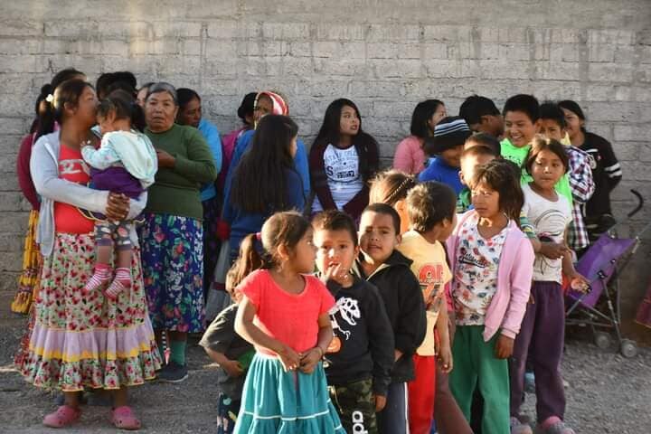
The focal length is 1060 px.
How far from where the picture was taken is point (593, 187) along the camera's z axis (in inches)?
283

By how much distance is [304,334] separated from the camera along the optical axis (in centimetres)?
420

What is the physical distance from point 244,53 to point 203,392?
111 inches

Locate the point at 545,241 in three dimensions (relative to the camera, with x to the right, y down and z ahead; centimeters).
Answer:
(122, 14, 584)

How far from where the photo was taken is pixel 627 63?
839 cm

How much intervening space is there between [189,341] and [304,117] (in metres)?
1.92

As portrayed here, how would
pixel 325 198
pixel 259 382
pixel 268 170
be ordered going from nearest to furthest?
pixel 259 382, pixel 268 170, pixel 325 198

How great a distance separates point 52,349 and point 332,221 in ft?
7.02

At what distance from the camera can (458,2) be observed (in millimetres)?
8242

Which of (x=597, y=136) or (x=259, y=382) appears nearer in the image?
(x=259, y=382)

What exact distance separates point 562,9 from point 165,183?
3.70 metres

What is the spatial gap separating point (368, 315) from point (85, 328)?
1968 mm

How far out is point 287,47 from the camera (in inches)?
319

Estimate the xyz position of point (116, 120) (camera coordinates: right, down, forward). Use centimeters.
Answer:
(-114, -52, 573)

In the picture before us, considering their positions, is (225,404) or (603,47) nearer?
(225,404)

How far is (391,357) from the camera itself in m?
4.48

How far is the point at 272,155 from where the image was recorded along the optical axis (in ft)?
20.1

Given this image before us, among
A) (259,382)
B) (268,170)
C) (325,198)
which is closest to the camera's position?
(259,382)

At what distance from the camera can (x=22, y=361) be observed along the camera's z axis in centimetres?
599

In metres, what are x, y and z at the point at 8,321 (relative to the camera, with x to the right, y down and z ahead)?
(-2.42, 0.80, 8.06)

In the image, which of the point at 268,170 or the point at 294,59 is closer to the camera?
the point at 268,170

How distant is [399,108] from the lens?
8219 millimetres

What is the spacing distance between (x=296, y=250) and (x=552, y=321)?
214 centimetres
